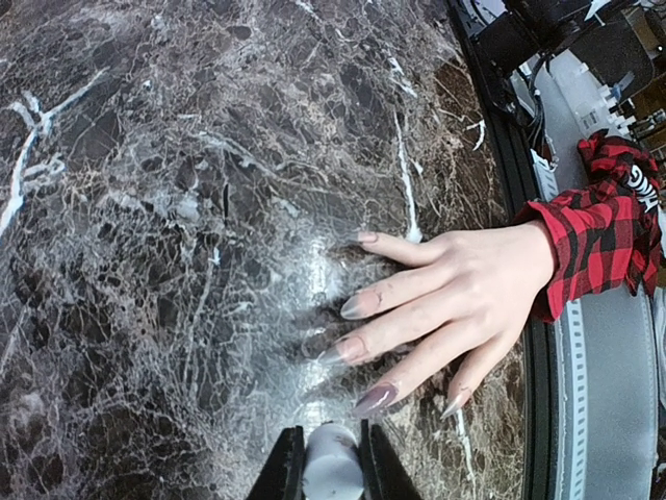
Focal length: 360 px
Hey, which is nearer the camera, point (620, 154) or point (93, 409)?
Point (93, 409).
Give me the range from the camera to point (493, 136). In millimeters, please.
About 315 mm.
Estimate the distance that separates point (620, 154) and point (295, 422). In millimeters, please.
About 543 mm.
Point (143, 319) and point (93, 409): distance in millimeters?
About 44 mm.
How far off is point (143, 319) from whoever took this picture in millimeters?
About 132 mm.
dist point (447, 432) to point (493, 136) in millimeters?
About 273 mm.
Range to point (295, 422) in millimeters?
About 149 mm.
